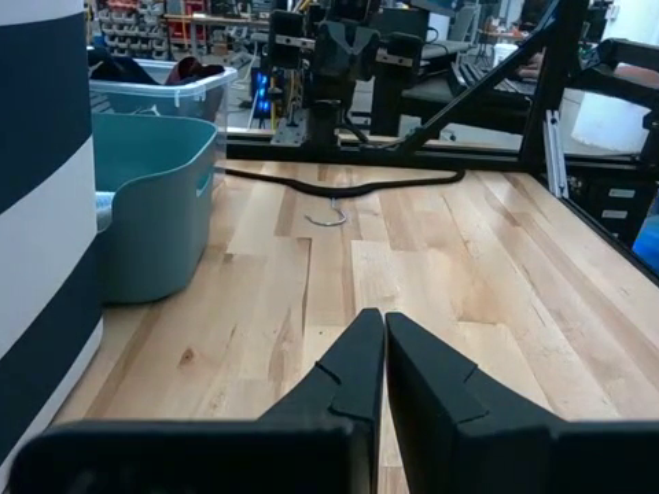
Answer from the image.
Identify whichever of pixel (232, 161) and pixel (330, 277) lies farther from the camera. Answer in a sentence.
Between pixel (232, 161) and pixel (330, 277), the one lying at greater depth is pixel (232, 161).
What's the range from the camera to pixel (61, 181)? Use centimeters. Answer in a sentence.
In this image, the depth of pixel (61, 181) is roughly 23.7 cm.
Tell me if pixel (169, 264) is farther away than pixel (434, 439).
Yes
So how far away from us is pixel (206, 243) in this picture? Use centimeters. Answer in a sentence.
In this image, the depth of pixel (206, 243) is roughly 50.7 cm.
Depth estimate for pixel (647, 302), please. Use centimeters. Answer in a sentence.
The distance between the lens and pixel (647, 302) is 43.6 cm.
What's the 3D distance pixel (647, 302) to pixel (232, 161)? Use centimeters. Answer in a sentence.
The distance from pixel (647, 302) to pixel (232, 161) is 66.1 cm.
